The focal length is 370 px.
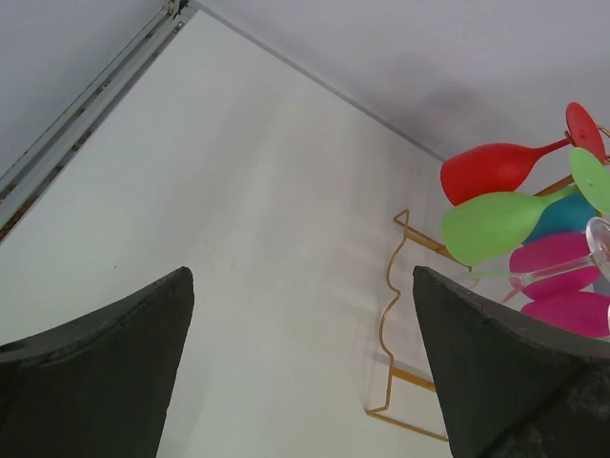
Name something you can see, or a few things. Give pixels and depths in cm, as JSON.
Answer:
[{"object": "rack", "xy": [390, 385], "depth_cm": 54.4}]

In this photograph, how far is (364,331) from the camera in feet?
1.896

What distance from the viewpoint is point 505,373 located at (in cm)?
8.1

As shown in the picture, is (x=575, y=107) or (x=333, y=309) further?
(x=333, y=309)

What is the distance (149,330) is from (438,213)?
740mm

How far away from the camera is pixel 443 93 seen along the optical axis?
746mm

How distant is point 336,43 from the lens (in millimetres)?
717

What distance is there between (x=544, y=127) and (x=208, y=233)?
0.693 meters

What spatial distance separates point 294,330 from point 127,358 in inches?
17.62

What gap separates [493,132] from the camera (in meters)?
0.786

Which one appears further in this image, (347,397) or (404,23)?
(404,23)

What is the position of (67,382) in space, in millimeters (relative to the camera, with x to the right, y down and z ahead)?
(-46, 29, 71)

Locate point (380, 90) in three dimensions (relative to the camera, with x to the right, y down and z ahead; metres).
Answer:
(0.153, -0.293, 0.776)

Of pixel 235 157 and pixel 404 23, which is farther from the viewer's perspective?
pixel 404 23

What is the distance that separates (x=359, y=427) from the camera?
512mm

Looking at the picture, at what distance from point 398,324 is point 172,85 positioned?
1.772 feet

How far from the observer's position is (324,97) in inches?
29.75

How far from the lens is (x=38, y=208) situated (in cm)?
44.3
